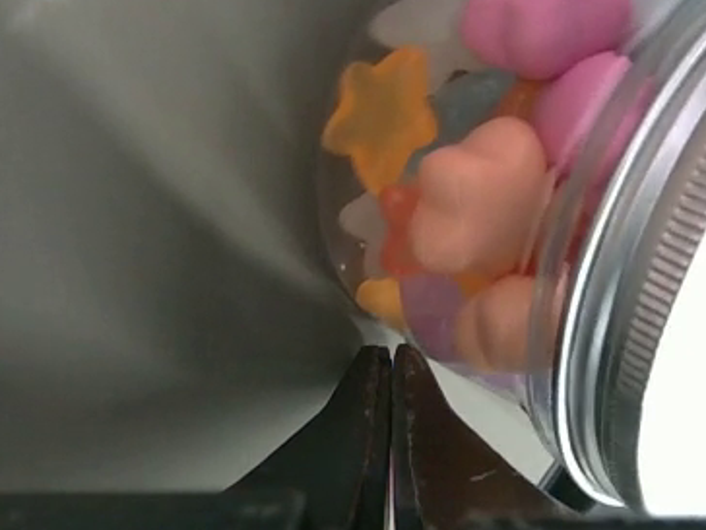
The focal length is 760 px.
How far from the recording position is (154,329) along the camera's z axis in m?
0.118

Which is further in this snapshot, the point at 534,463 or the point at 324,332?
the point at 534,463

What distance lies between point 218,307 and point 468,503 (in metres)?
0.061

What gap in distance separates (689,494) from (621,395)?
0.089ft

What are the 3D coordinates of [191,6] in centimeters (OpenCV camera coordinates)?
(-2.2, -3.5, 10.4)

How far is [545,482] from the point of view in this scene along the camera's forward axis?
0.714 ft

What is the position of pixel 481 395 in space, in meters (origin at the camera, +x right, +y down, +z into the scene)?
(0.031, 0.032, 0.183)

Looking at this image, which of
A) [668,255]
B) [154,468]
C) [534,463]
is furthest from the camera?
[534,463]

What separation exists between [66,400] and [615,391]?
0.077 m

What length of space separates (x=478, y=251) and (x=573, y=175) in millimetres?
17

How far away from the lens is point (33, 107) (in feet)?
0.313

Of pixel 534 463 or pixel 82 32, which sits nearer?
pixel 82 32

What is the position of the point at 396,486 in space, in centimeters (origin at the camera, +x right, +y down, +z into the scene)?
(0.5, 2.4, 8.4)

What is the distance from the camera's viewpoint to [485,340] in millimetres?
103

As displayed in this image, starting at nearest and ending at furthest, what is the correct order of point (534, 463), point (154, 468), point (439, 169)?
point (439, 169)
point (154, 468)
point (534, 463)

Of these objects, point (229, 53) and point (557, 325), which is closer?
point (557, 325)

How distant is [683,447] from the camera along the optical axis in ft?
0.307

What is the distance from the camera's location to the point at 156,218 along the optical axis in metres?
0.111

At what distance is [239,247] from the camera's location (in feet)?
0.403

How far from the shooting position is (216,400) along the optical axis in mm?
130

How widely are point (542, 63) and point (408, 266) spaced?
3.4 centimetres

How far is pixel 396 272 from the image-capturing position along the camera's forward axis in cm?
11.5
